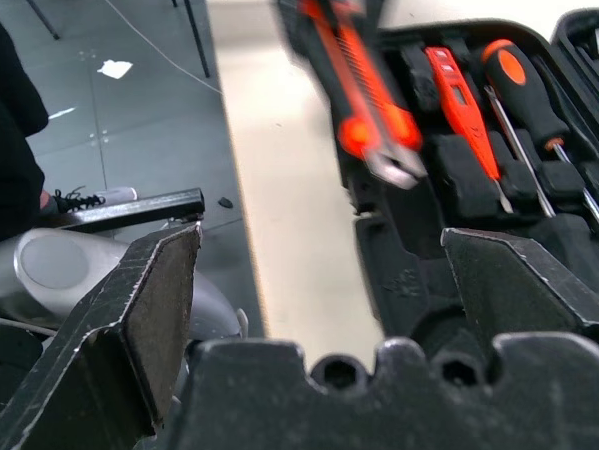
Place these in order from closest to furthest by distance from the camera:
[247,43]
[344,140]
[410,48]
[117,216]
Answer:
[344,140] < [410,48] < [247,43] < [117,216]

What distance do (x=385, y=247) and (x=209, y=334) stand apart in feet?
1.403

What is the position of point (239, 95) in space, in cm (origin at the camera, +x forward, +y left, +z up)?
(26.7, 4.0, 8.7)

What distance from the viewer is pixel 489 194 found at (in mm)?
193

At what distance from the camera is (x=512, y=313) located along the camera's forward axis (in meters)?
0.074

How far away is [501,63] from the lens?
0.240 m

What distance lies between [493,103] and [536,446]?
0.231m

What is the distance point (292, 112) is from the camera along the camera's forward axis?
257mm

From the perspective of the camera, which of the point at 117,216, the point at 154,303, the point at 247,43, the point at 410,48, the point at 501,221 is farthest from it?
the point at 117,216

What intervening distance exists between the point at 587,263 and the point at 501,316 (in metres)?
0.125

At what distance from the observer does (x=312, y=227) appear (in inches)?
8.27

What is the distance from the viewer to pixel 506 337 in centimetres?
5.3

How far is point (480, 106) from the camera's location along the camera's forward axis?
238 millimetres

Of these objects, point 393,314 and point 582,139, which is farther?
point 582,139

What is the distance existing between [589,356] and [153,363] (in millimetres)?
63

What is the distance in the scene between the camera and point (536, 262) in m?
0.071

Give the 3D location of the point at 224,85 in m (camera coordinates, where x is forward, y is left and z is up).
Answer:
(0.273, 0.051, 0.096)

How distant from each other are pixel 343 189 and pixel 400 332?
0.091m

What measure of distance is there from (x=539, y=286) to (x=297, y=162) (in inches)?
7.06

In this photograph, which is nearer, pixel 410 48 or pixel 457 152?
pixel 457 152

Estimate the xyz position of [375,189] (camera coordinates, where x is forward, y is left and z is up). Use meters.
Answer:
(0.192, -0.037, 0.017)

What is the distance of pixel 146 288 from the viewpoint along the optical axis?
66 millimetres

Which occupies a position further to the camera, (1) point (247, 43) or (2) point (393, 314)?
(1) point (247, 43)
